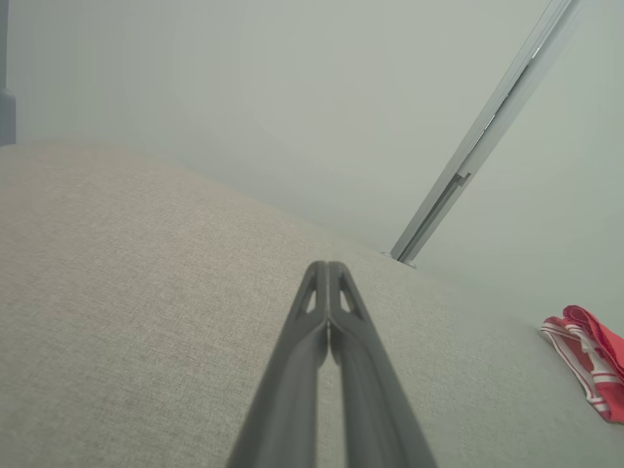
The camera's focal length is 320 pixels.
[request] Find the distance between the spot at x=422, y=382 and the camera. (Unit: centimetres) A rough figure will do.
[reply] 27
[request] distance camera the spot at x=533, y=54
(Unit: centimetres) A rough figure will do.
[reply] 56
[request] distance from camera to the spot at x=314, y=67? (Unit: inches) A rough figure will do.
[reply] 24
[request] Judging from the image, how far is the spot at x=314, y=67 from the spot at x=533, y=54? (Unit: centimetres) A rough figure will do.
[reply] 41
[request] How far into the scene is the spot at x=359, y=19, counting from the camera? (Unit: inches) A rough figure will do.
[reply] 22
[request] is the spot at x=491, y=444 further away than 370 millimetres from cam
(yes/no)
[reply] No
